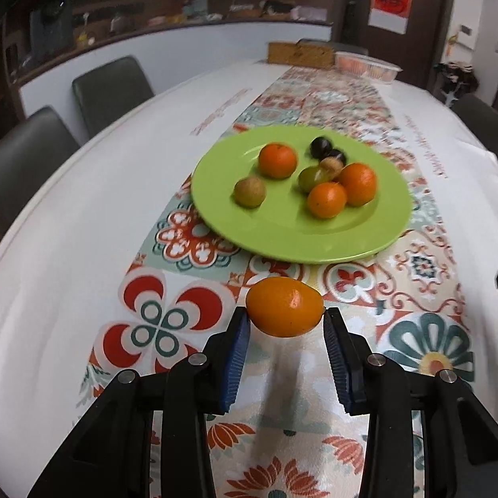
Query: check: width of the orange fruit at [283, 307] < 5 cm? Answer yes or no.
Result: Yes
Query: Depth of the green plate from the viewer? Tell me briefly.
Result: The depth is 19.4 cm.
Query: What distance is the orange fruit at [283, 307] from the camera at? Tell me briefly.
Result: About 10.7 cm from the camera.
